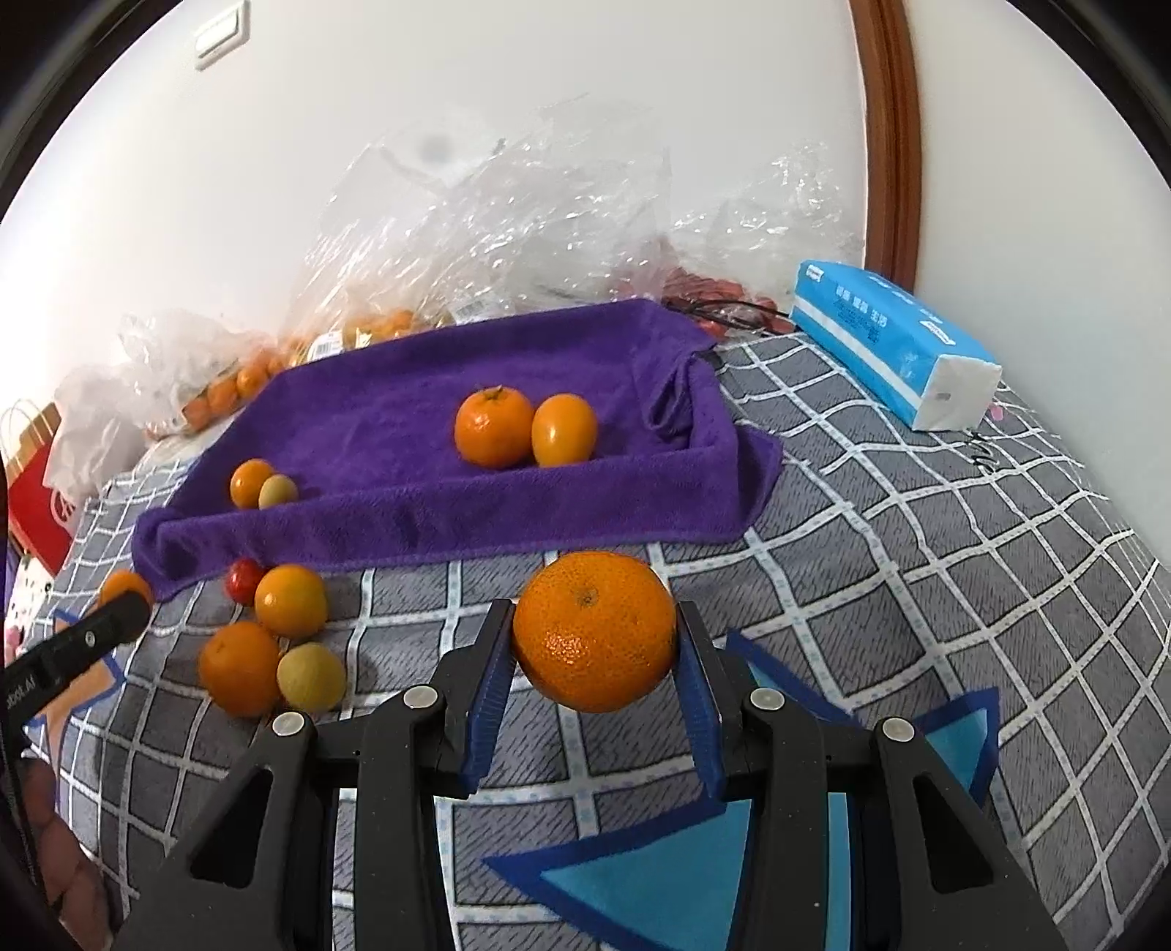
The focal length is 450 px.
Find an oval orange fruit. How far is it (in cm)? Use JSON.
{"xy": [563, 421], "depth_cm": 20.7}
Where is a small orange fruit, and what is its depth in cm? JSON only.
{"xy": [595, 615], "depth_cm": 10.0}
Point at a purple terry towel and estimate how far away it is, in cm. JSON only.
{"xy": [359, 427], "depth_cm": 28.2}
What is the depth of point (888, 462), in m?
0.192
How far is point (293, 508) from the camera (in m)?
0.169
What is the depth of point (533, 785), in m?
0.114
